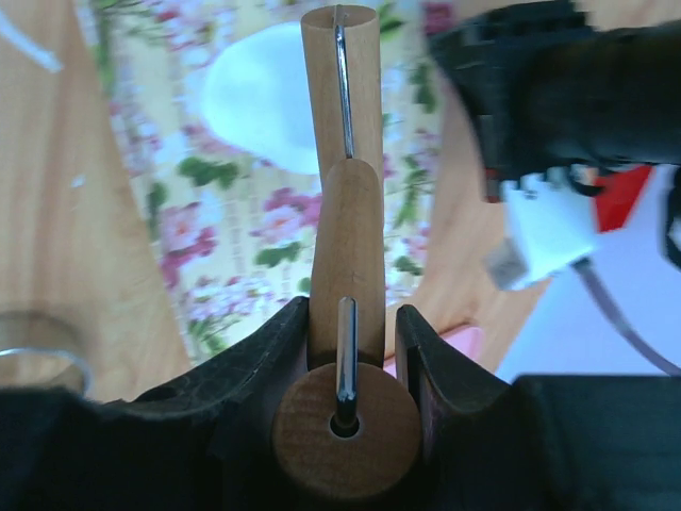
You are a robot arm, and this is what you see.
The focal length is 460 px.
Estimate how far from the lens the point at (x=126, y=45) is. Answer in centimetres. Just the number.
23.3
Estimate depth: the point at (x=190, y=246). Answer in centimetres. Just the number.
31.1
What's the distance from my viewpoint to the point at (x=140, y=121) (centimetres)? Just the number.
25.4
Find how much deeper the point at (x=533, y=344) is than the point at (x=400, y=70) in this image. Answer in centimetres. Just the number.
33.7
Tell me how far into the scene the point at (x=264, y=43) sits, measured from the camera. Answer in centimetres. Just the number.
26.1
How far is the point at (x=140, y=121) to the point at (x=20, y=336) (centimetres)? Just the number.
14.0
